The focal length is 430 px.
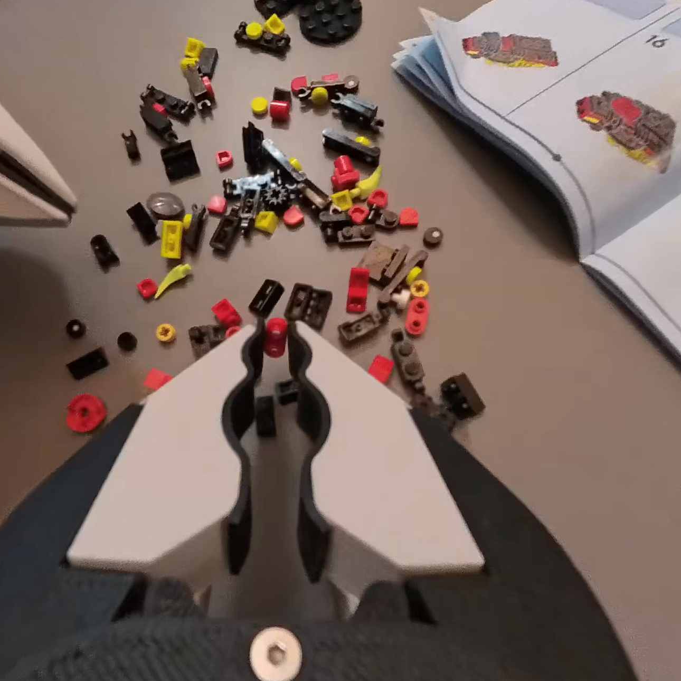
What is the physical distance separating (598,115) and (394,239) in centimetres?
8.8

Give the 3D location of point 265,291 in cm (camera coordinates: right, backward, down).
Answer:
(-3.4, -18.2, -2.1)

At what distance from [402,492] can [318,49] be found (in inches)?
8.98

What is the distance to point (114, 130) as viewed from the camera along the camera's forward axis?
207 mm

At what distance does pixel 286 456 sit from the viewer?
166 mm

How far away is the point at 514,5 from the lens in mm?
225

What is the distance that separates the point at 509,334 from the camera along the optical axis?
184 mm

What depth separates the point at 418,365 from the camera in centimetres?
17.1

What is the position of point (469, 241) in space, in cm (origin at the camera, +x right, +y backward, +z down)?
(5.2, -19.5, -4.1)

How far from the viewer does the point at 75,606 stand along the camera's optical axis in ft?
0.17

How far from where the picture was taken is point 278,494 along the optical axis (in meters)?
0.16

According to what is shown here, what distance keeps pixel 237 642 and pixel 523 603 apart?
0.04 m

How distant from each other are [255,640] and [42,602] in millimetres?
31

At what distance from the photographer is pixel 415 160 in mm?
206

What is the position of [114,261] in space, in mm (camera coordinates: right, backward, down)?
(-106, -186, -36)

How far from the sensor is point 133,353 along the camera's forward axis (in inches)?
6.90

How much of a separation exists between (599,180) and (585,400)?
8.5cm
